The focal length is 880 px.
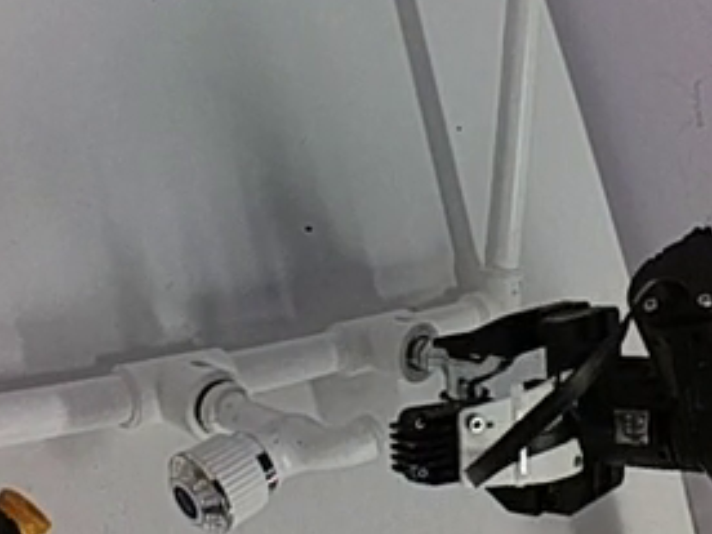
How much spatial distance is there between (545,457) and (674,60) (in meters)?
0.52

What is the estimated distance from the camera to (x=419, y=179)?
0.65 meters

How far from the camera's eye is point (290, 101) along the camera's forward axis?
1.916 ft

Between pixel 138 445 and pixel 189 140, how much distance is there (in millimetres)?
184

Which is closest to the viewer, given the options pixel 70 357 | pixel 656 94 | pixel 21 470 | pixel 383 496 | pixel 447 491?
pixel 21 470

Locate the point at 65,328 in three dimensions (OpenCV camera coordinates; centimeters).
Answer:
(-15.1, 3.5, 44.6)

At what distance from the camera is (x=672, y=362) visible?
373mm

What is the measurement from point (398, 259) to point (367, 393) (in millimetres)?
103

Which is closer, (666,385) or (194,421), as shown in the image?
(666,385)

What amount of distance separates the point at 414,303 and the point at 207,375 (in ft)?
0.73

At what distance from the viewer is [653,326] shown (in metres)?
0.37

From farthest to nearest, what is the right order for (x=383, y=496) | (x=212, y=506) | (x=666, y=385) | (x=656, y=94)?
(x=656, y=94) → (x=383, y=496) → (x=666, y=385) → (x=212, y=506)

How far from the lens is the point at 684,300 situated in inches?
14.03

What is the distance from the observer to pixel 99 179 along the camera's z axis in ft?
1.56

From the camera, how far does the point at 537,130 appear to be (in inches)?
30.62

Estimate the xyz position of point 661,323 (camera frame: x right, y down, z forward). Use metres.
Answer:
(0.131, 0.027, 0.365)

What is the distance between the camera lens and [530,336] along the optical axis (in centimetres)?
45.9

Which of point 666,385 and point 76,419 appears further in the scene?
point 76,419

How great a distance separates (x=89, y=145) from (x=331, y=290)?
0.603 ft

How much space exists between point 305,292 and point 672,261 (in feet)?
0.84

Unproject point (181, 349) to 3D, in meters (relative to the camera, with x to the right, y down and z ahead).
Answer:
(-0.098, 0.048, 0.490)

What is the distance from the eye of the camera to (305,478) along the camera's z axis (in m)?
0.53

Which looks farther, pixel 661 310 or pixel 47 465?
pixel 47 465
